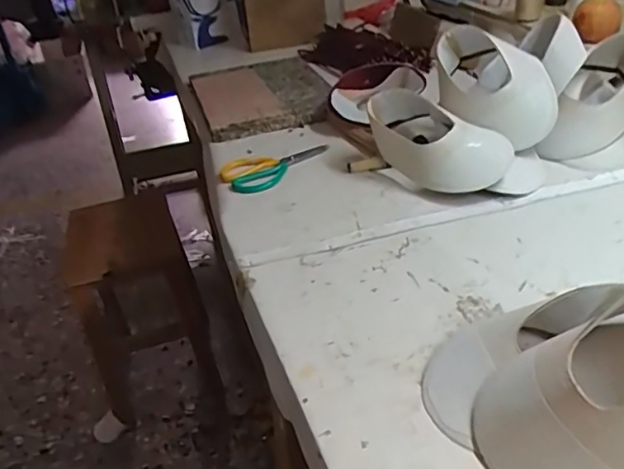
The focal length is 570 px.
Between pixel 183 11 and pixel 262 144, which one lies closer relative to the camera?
pixel 262 144

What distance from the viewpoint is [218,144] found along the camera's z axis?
3.527 feet

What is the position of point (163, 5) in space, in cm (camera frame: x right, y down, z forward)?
(-44.5, -68.8, 171.1)

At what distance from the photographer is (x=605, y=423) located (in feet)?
1.365

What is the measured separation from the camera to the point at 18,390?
156.0cm

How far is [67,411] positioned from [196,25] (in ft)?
3.715

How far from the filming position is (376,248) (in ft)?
2.449

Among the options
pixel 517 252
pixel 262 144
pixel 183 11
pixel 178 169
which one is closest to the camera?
pixel 517 252

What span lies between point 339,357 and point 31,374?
4.541 feet

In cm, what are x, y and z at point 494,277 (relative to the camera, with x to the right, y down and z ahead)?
(21.6, 5.0, 67.7)

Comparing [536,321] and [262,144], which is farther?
[262,144]

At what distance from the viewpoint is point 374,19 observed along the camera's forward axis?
1848 millimetres

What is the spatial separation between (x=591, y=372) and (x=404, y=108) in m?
0.561

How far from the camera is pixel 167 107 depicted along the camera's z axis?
276.0cm

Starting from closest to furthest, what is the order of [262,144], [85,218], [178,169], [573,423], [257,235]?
[573,423] < [257,235] < [262,144] < [85,218] < [178,169]

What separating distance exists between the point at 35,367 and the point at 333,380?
1362 millimetres

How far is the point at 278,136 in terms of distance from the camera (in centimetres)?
111.1

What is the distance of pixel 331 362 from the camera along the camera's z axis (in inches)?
23.07

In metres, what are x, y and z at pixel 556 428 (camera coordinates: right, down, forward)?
(0.188, 0.149, 0.437)

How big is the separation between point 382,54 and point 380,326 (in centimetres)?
90.5

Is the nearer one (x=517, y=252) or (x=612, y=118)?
(x=517, y=252)

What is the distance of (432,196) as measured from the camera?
0.840 meters

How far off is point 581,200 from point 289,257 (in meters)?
0.414
